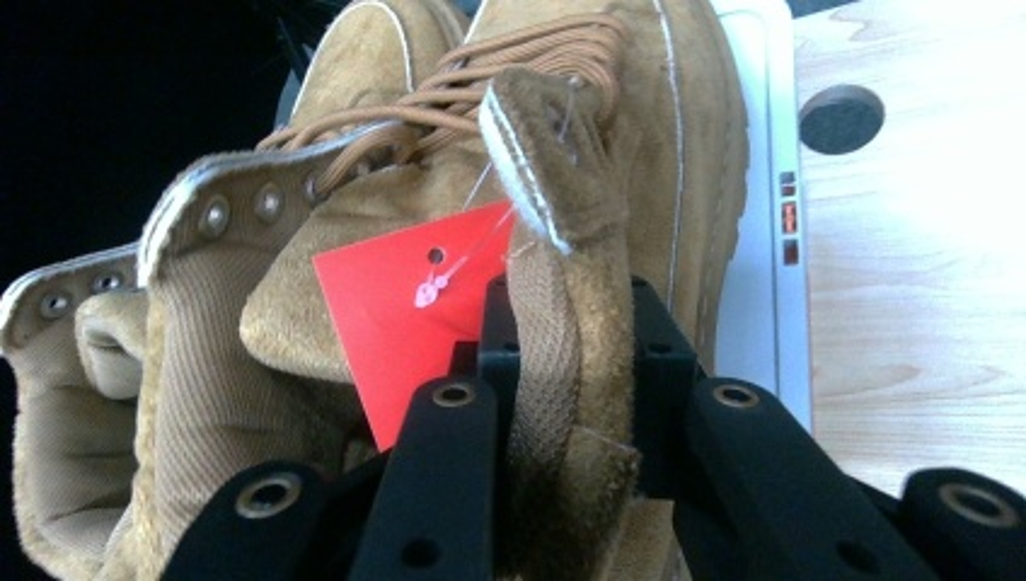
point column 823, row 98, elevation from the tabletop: 0.0 centimeters.
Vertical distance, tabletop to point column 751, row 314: 15.9 centimeters.
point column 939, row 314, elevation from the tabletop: 0.0 centimeters.
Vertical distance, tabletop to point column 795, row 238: 16.0 centimeters.
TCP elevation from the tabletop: 27.9 centimeters.
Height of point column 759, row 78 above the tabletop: 16.9 centimeters.
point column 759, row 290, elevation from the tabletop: 15.9 centimeters.
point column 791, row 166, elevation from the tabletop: 16.2 centimeters.
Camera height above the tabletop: 37.9 centimeters.
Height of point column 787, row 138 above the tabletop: 16.5 centimeters.
